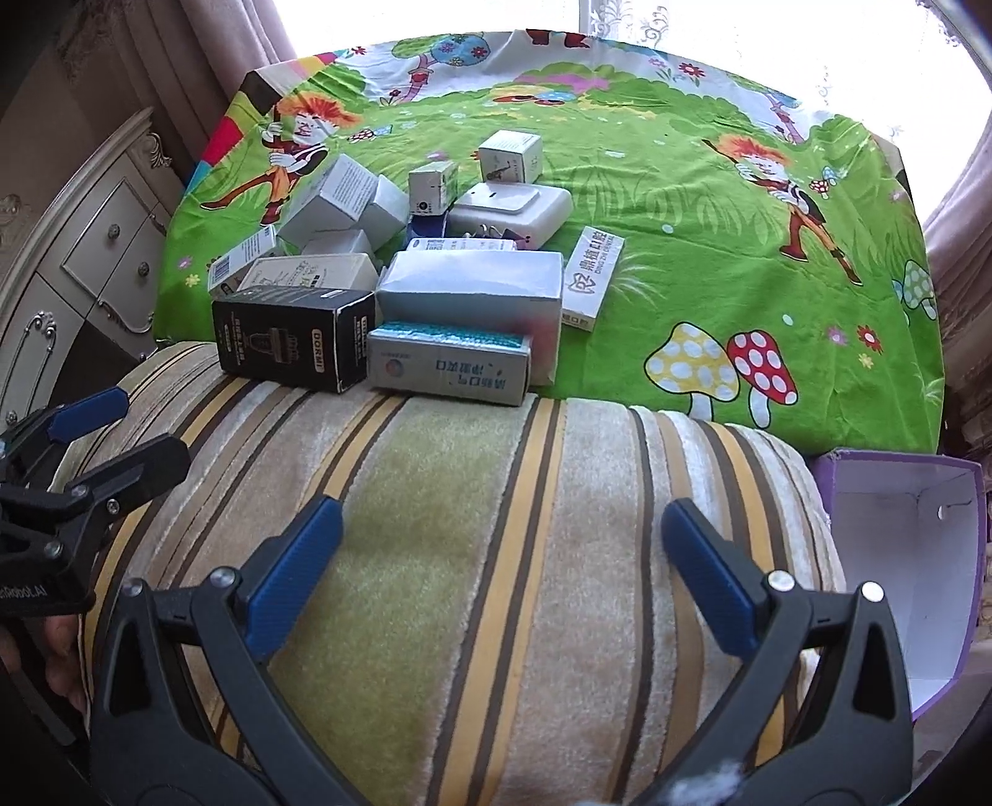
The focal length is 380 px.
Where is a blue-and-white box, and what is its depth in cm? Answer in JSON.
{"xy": [428, 359], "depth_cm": 15.6}
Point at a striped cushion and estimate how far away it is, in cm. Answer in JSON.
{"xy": [497, 639], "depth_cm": 8.3}
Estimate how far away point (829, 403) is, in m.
0.194
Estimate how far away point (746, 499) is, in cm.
11.4
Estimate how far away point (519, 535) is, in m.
0.106
